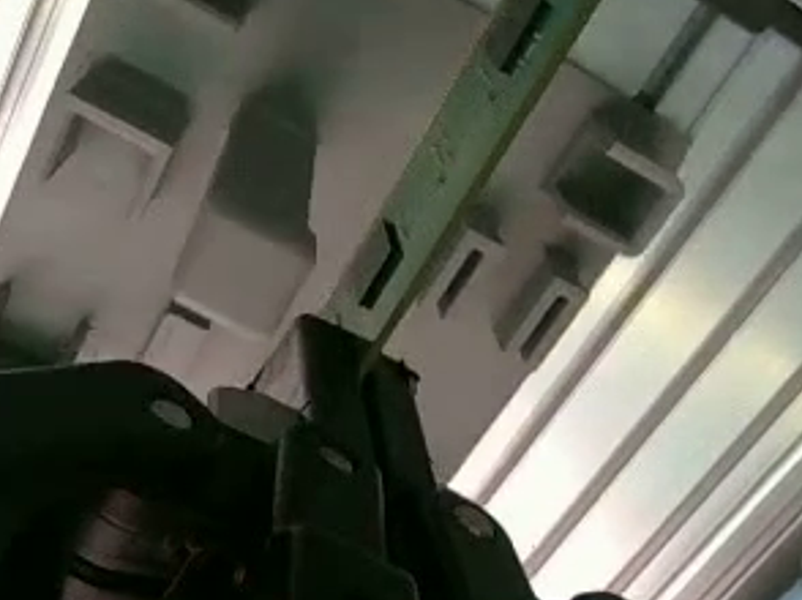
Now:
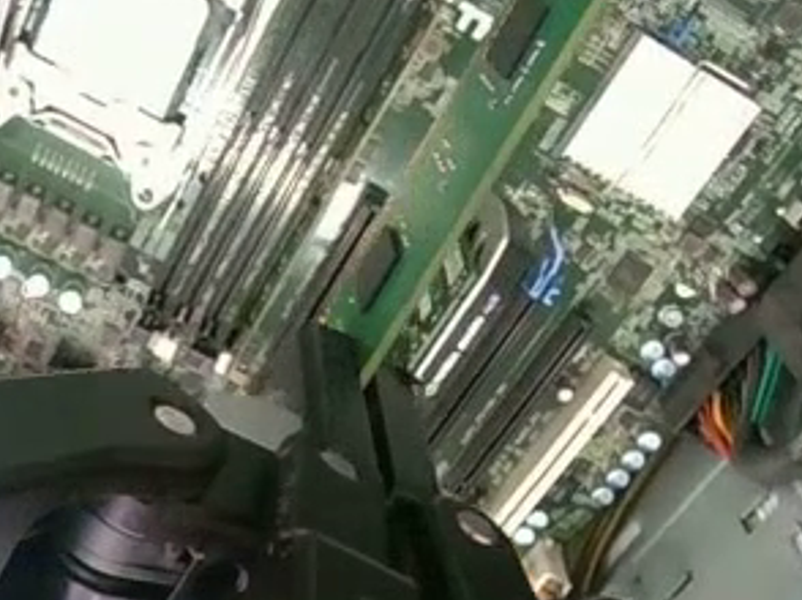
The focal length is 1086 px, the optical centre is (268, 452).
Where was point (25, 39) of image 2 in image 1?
out of view
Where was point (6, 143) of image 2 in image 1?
out of view
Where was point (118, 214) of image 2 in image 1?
out of view
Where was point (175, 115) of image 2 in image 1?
out of view
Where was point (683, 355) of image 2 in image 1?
out of view
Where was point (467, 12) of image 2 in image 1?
out of view
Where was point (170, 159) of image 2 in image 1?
out of view
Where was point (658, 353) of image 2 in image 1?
out of view
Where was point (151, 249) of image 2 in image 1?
out of view
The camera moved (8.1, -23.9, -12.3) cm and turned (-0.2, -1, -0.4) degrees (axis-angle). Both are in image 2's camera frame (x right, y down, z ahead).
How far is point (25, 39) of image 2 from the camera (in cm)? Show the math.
Same point in image 1: out of view, so can't triangulate
Depth by eye ≈ 33.3 cm
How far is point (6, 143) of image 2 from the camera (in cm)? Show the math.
Same point in image 1: out of view, so can't triangulate
Depth by eye ≈ 35.5 cm
